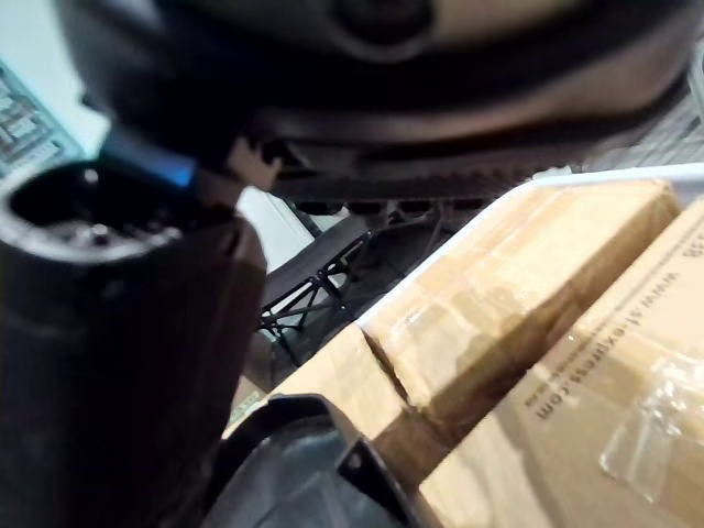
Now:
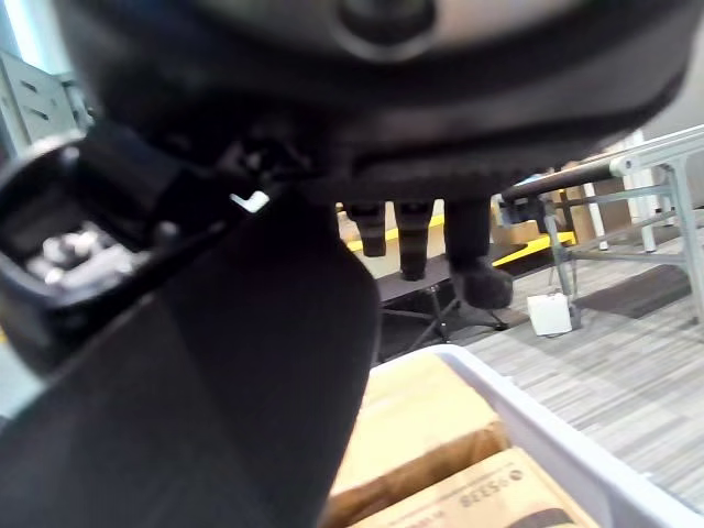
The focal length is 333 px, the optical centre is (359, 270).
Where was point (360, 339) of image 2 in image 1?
moved
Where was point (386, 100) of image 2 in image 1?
moved
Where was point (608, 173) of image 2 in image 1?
out of view
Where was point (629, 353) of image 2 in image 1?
[645, 158]
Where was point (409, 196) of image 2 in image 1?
on the gripper
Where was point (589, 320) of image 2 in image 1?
hidden
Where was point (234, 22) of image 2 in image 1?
on the gripper
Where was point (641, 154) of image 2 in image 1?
out of view
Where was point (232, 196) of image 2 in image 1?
moved
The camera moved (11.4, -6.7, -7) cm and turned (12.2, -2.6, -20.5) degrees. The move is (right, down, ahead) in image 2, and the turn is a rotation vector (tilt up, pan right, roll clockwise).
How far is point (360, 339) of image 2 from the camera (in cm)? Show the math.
Match in image 1: it moved, so can't triangulate
Estimated depth: about 6.4 cm
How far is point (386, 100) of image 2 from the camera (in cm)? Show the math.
Match in image 1: it moved, so can't triangulate
Estimated depth: about 4.9 cm
